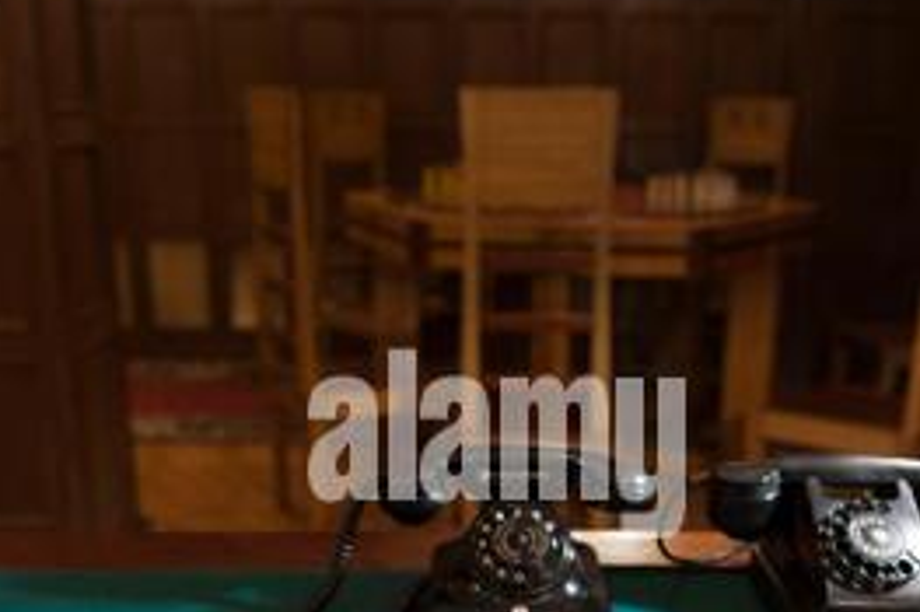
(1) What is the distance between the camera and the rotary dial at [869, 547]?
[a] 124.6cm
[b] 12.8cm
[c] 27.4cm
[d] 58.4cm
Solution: a
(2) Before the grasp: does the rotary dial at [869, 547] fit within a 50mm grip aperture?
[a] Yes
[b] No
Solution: b
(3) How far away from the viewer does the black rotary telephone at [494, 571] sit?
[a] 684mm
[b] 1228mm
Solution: b
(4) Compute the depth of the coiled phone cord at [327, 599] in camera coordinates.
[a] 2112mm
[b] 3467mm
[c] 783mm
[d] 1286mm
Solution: d
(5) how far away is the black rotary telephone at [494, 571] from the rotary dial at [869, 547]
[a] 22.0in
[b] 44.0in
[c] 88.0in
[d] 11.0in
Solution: d
